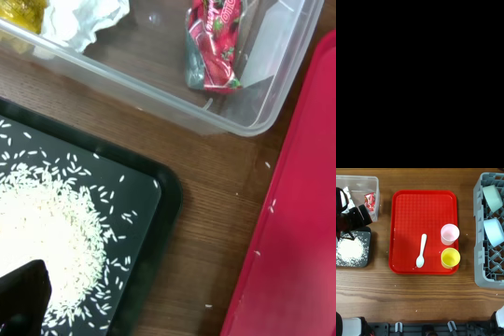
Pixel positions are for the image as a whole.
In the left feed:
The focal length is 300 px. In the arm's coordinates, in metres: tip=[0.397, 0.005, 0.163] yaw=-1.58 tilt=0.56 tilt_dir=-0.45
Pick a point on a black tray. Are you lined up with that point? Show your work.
Black tray: at (152, 200)
Spot straight below the gripper: (145, 215)
Error right in the image: about 0.006 m
Error up in the image: about 0.013 m
Image right, in the arm's axes = (cos(yaw), sin(yaw)) = (cos(-1.58), sin(-1.58)) = (-0.009, -1.000)
Image up, in the arm's axes = (-sin(yaw), cos(yaw)) = (1.000, -0.009)
Move = error right * image right + error up * image up = 0.006 * (-0.009, -1.000) + 0.013 * (1.000, -0.009) = (0.013, -0.006) m
New position = tip + move = (0.397, 0.005) + (0.013, -0.006) = (0.410, -0.001) m
Length of the move = sqrt(0.013^2 + (-0.006)^2) = 0.014 m
Lined up (within 0.02 m)? 0.014 < 0.02, so yes
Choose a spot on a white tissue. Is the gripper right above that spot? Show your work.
White tissue: at (87, 18)
Spot straight below the gripper: (145, 215)
Error right in the image: about -0.049 m
Error up in the image: about 0.149 m
Image right, in the arm's axes = (cos(yaw), sin(yaw)) = (cos(-1.58), sin(-1.58)) = (-0.009, -1.000)
Image up, in the arm's axes = (-sin(yaw), cos(yaw)) = (1.000, -0.009)
Move = error right * image right + error up * image up = -0.049 * (-0.009, -1.000) + 0.149 * (1.000, -0.009) = (0.149, 0.048) m
New position = tip + move = (0.397, 0.005) + (0.149, 0.048) = (0.546, 0.053) m
Length of the move = sqrt(0.149^2 + 0.048^2) = 0.157 m
Lined up (within 0.02 m)? 0.157 >= 0.02, so no
